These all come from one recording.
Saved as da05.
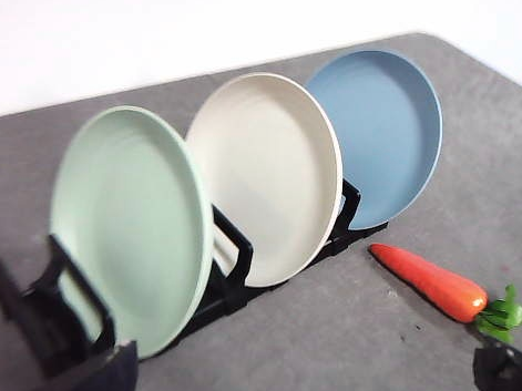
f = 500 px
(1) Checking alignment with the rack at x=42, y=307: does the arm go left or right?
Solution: left
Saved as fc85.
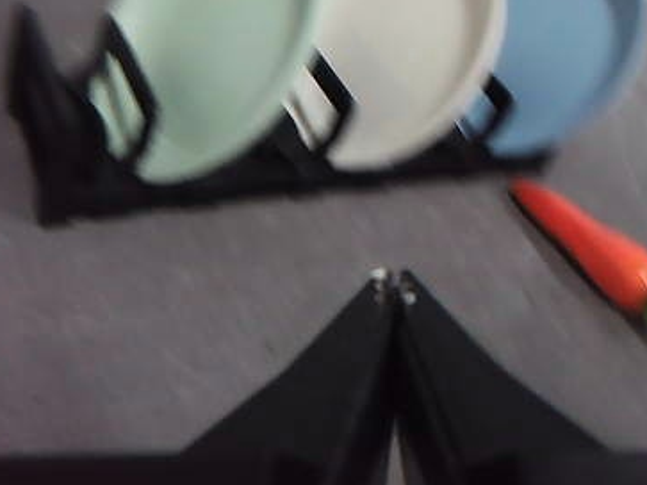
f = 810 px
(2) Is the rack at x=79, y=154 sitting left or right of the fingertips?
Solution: left
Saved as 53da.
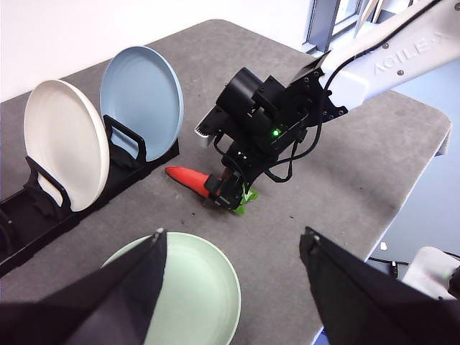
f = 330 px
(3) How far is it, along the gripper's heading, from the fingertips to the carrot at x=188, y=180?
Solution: 16 inches
